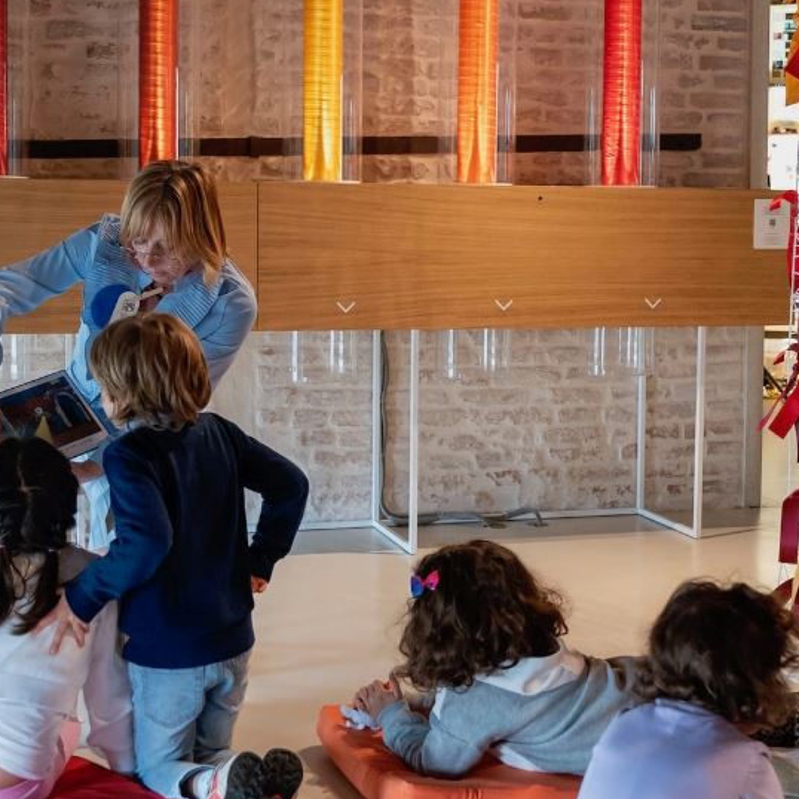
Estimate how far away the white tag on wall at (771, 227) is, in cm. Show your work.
Edges: (770, 198), (770, 250)
Real span ≈ 19.2 cm
Apparent span = 250 − 198 = 52 px
Focal length ≈ 1590 px
Distance = focal length × real span / apparent span = 1590 × 19.2 / 52 = 587.1 cm
